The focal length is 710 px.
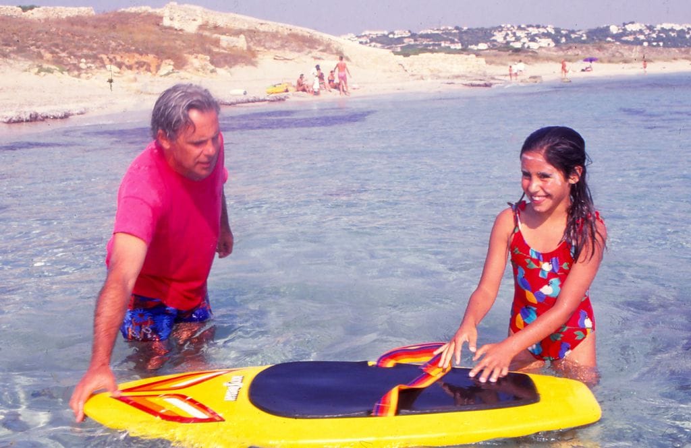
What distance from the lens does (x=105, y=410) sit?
118 inches

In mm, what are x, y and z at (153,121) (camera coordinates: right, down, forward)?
(-882, -471, 3273)

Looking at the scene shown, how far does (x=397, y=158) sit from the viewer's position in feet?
37.6

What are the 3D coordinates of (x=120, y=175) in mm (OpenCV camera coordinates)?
(-3268, -706, 10344)

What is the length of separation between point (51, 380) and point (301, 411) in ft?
5.47

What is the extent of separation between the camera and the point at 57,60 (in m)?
23.8

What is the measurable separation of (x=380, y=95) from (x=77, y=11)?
72.6 feet

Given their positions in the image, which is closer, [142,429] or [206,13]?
[142,429]

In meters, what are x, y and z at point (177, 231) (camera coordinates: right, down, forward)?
(-0.81, 0.04, 3.45)

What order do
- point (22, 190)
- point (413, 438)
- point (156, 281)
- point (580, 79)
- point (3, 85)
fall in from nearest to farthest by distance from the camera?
point (413, 438) → point (156, 281) → point (22, 190) → point (3, 85) → point (580, 79)

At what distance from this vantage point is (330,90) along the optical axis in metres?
29.4

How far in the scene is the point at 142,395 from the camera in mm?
3127

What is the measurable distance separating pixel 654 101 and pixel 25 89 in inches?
732

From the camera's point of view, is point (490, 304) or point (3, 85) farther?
point (3, 85)

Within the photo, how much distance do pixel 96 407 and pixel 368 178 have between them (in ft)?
22.9

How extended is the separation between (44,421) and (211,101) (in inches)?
65.6

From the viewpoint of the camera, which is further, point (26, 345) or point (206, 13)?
point (206, 13)

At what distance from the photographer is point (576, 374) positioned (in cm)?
338

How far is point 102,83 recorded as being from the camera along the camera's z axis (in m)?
23.3

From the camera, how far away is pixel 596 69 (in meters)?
49.8

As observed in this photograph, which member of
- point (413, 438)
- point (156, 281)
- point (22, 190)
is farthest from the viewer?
point (22, 190)

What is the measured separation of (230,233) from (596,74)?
147 feet

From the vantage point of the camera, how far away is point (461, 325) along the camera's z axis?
3115mm
